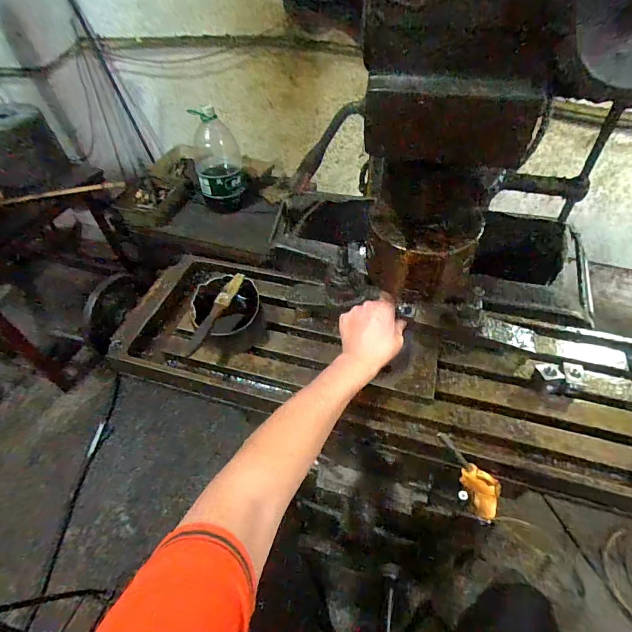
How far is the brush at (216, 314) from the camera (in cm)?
55.7
